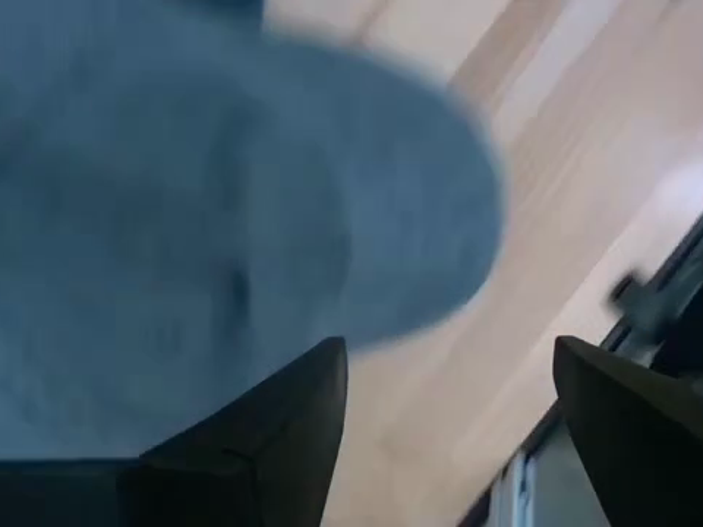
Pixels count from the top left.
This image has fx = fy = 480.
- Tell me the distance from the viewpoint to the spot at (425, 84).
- 220 mm or so.
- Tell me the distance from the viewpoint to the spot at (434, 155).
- 227 mm or so.
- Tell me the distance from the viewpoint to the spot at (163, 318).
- 218 mm or so.
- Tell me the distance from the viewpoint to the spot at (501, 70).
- 228 mm or so.
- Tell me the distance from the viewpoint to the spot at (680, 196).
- 282 mm or so.
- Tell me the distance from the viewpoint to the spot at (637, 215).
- 276 mm or so.
